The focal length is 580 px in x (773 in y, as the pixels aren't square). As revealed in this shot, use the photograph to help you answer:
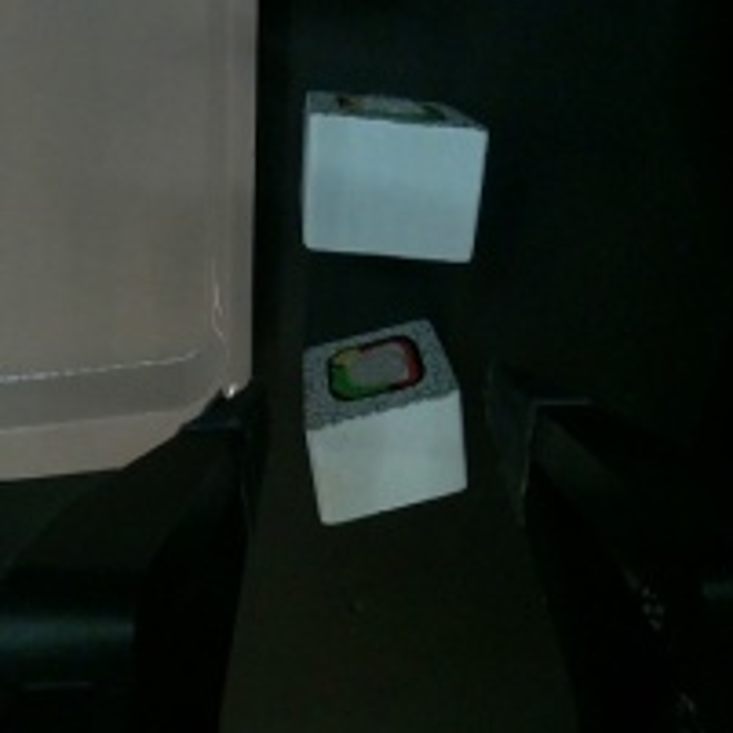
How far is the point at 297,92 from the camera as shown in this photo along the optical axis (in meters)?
0.160

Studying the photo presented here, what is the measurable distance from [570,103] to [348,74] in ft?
0.220

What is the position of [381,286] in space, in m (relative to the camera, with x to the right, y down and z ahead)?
(0.004, -0.019, 0.181)

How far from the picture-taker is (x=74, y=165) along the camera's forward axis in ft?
0.500

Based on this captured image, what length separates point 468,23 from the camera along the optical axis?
0.521 feet

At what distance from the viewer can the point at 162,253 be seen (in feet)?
0.534

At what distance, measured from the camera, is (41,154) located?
5.93 inches

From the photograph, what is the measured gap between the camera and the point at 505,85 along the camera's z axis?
0.543 feet

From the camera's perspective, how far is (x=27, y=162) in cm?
15.1

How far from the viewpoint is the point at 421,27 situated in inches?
6.21

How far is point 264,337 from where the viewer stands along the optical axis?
182 millimetres

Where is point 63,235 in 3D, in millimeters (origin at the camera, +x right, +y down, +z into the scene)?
(-86, -28, 158)

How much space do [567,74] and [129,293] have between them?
137 millimetres

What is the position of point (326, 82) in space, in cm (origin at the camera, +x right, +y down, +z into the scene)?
(-1.1, -6.1, 16.0)
